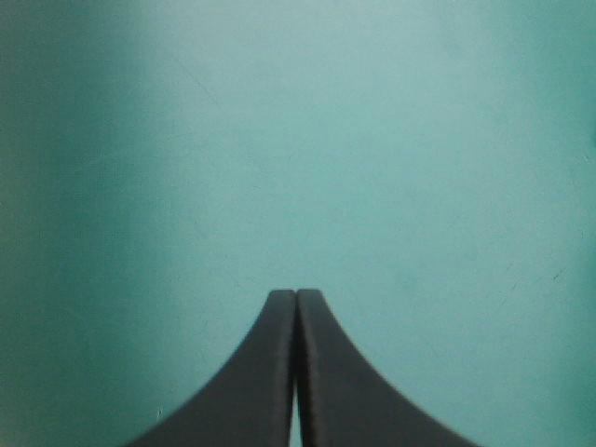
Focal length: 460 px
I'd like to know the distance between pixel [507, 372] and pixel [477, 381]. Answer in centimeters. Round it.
Looks like 3 cm.

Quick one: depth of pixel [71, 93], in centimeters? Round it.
Looks like 45 cm.

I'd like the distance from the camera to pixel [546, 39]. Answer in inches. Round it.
25 in or so.

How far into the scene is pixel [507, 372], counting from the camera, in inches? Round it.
16 in from the camera.

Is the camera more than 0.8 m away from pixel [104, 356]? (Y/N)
N.

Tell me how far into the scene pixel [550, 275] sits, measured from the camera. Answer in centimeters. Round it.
46 cm or so.

